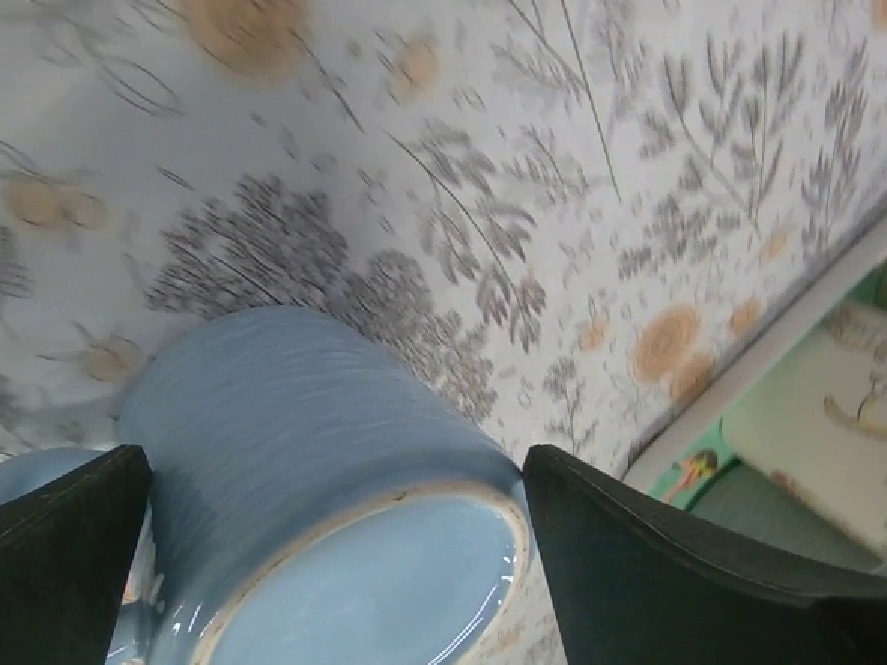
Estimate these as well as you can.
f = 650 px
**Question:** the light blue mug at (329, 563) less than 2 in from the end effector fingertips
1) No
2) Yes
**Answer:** 2) Yes

